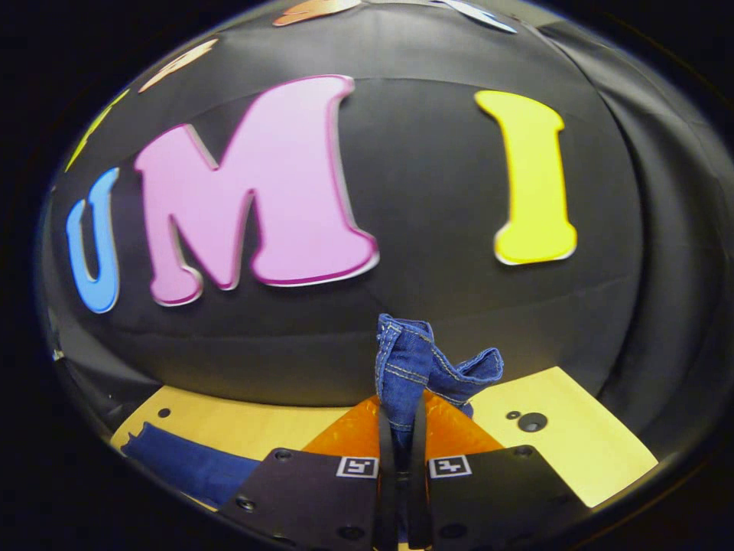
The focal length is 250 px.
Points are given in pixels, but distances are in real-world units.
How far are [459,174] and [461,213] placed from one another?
2.26 inches

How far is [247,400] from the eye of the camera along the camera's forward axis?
40.9 centimetres

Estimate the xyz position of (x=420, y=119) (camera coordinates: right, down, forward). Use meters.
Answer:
(0.057, -0.214, 0.232)

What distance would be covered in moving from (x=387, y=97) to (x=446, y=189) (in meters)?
0.155

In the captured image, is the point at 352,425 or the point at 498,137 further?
the point at 498,137

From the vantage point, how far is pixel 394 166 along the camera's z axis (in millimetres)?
257

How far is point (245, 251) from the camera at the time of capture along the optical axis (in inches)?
11.42

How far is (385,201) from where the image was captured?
0.273m

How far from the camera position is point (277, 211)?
270mm

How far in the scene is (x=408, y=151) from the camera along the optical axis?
0.818ft

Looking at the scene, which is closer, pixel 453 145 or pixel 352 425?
pixel 352 425

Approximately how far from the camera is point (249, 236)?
0.926 feet

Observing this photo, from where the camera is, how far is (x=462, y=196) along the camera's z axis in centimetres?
26.9

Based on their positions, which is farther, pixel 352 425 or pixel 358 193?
pixel 358 193

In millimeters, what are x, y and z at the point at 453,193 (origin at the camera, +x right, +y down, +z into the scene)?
(103, -115, 268)

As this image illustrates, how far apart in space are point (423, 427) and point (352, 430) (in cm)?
3.1

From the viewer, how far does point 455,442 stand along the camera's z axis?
70 millimetres

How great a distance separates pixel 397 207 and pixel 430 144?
3.90 inches

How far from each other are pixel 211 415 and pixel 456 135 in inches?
27.10

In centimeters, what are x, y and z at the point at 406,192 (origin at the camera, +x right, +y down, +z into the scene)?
(4.4, -11.0, 26.8)
